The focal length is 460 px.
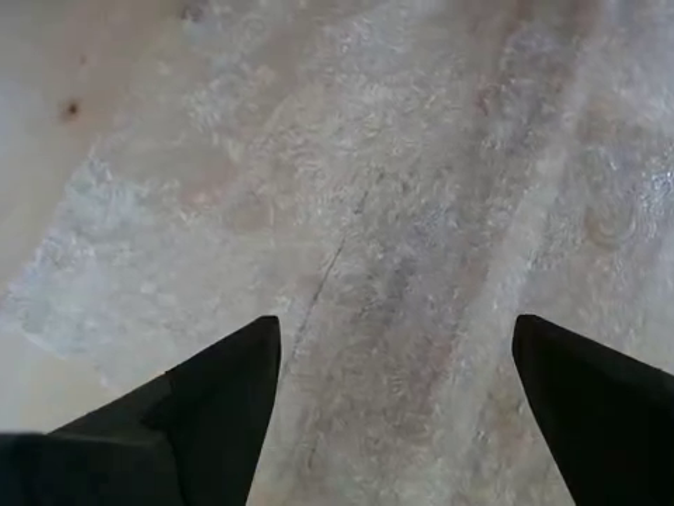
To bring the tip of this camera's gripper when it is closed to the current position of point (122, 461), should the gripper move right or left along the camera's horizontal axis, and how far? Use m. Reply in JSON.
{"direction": "left", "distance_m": 0.038}

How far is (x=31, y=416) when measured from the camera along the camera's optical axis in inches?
7.77

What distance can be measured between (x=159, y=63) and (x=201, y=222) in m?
0.081

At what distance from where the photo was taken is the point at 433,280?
0.191 metres

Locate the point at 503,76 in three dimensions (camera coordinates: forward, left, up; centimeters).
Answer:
(20.3, -7.6, 8.0)

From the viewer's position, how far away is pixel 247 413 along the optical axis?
8.4 centimetres

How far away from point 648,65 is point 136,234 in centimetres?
24.2

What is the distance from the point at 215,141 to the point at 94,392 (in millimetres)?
121

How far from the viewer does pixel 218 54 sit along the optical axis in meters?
0.217

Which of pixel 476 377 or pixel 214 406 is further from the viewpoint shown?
pixel 476 377

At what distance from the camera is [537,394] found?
3.67 inches

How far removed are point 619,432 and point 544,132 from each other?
160mm

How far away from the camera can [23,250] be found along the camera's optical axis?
8.24 inches

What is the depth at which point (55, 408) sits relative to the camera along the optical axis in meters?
0.197

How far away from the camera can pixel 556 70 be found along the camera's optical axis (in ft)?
0.659

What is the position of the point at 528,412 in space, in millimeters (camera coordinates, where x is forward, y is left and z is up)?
(180, -78, -65)

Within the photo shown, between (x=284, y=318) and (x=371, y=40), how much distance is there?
133 millimetres

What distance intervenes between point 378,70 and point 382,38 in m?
0.016

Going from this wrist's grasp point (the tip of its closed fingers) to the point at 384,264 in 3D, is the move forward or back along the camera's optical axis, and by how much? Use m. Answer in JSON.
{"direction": "forward", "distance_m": 0.086}

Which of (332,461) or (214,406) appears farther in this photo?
(332,461)

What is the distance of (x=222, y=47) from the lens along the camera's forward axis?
21.7 centimetres

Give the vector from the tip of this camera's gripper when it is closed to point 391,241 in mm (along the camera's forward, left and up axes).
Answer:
(87, -8, 25)

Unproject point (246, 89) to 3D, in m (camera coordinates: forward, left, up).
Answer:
(0.213, 0.042, 0.076)

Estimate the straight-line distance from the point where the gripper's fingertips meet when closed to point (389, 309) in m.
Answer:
0.083

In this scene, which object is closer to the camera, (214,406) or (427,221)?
(214,406)
